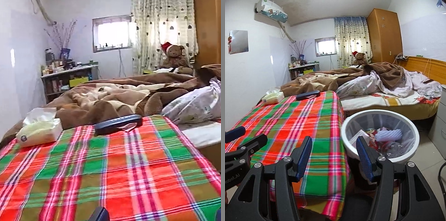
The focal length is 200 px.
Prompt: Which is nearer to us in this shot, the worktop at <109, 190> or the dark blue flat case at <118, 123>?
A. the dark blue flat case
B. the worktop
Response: B. the worktop

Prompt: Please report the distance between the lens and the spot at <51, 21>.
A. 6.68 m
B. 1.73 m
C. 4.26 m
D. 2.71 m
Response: D. 2.71 m

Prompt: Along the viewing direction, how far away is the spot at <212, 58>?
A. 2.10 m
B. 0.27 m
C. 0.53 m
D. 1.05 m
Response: A. 2.10 m

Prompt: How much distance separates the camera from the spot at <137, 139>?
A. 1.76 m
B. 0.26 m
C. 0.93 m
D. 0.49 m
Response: D. 0.49 m

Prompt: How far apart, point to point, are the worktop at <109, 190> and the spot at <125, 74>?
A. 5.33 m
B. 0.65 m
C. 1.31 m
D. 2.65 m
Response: D. 2.65 m

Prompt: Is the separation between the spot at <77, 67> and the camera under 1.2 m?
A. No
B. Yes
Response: A. No

